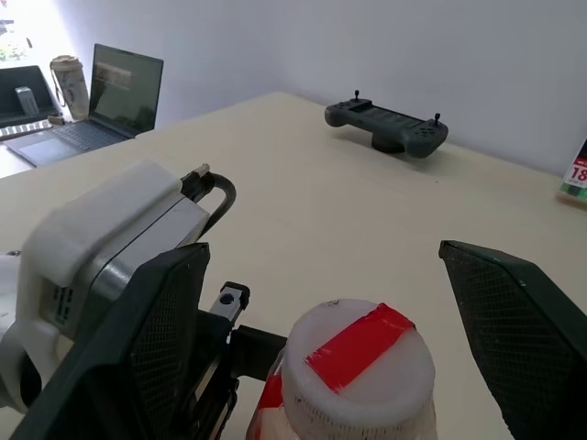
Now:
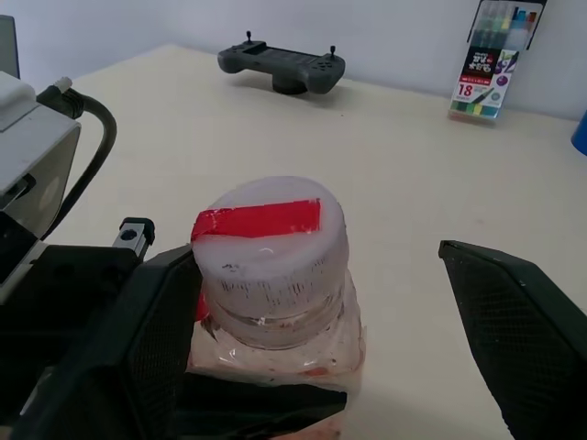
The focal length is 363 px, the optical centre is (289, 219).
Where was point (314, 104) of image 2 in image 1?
[410, 165]
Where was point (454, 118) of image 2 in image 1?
[562, 201]
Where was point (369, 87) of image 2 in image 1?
[470, 155]
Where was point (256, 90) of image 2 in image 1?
[355, 145]
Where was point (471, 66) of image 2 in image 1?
out of view
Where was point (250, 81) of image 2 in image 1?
[351, 134]
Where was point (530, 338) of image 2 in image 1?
on the gripper
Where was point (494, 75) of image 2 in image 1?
out of view
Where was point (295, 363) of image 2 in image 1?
out of view
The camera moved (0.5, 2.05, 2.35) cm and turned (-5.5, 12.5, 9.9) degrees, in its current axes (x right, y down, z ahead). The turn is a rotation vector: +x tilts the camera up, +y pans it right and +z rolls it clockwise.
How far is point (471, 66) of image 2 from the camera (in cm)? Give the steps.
In image 1: out of view, so can't triangulate
Depth ≈ 50.8 cm
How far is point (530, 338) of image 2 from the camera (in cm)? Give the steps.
In image 1: it moves with the camera, so can't triangulate
Depth ≈ 6.7 cm
